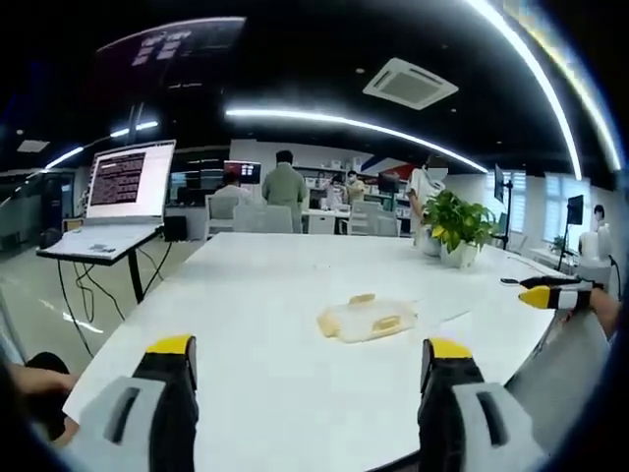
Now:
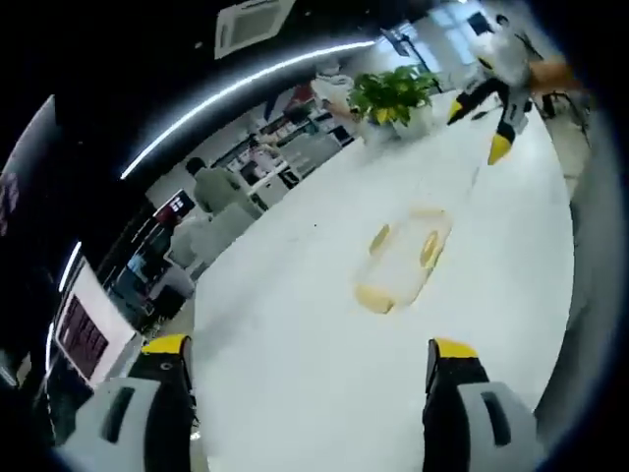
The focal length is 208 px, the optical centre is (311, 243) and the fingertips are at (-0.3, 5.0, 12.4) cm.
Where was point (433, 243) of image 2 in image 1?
[392, 323]
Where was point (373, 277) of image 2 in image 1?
[338, 315]
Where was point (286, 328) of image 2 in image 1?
[256, 303]
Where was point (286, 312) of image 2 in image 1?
[265, 295]
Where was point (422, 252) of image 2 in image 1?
[378, 321]
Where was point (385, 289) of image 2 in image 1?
[340, 325]
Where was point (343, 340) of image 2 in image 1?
[288, 332]
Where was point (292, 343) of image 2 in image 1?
[253, 312]
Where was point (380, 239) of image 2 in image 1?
[363, 299]
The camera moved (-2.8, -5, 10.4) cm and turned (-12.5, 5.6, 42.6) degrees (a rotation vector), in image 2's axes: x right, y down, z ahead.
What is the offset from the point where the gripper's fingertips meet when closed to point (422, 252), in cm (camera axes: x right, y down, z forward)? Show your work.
In image 1: (378, 321)
Lens distortion: small
Without the rotation = (378, 321) rotated by (12.5, -5.6, -42.6) degrees = (373, 221)
Parallax in x = 373 - 422 = -49 px
Pixels from centre = 373 - 311 = 62 px
Depth = (focal length * move right - pixels from centre * move ahead) / parallax = (208 * (-2.8) - 62 * 10.4) / (-49) = (-582.4 - 644.8) / (-49) = -1227.2 / (-49) = 25.0 cm
Right of the camera ≈ 14.8 cm
Down from the camera ≈ 1.1 cm
From the fingertips = (right, down, depth) - fingertips = (14.8, 1.1, 25.0) - (-0.3, 5.0, 12.4) = (15.1, -3.9, 12.6) cm
If I closed now, would that point be between the fingertips? no
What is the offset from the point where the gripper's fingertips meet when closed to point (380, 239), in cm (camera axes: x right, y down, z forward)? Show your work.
In image 1: (363, 299)
Lens distortion: small
Without the rotation = (363, 299) rotated by (12.5, -5.6, -42.6) degrees = (350, 215)
Parallax in x = 350 - 380 = -30 px
Pixels from centre = 350 - 311 = 39 px
Depth = (focal length * move right - pixels from centre * move ahead) / parallax = (208 * (-2.8) - 39 * 10.4) / (-30) = (-582.4 - 405.6) / (-30) = -988 / (-30) = 32.9 cm
Right of the camera ≈ 11.4 cm
Down from the camera ≈ -0.7 cm
From the fingertips = (right, down, depth) - fingertips = (11.4, -0.7, 32.9) - (-0.3, 5.0, 12.4) = (11.7, -5.7, 20.5) cm
If I closed now, would that point be between the fingertips? no
